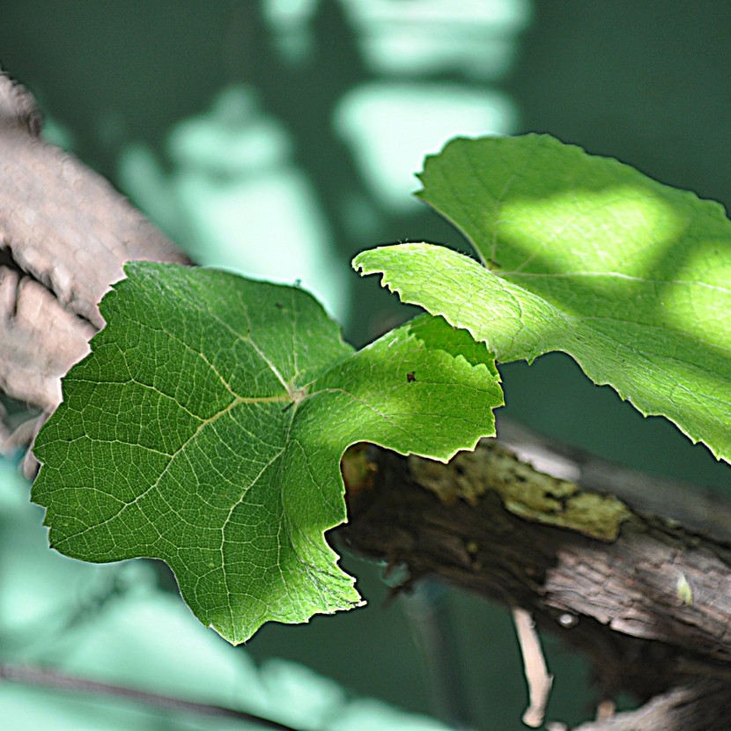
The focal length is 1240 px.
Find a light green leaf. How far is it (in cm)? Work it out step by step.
Pixel: (240, 437)
Endpoints: (36, 487), (498, 378)
Size in the image = √((498 − 36)² + (487 − 378)²) = 475 px
True size ≈ 8.0 cm
Distance from the camera = focal length × true size / size in the image = 1240 × 8.0 / 475 = 20.9 cm
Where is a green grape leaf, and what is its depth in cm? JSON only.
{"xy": [615, 286], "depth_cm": 24.3}
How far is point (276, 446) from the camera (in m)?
0.22
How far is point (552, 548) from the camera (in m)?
0.26
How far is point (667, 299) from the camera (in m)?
0.24
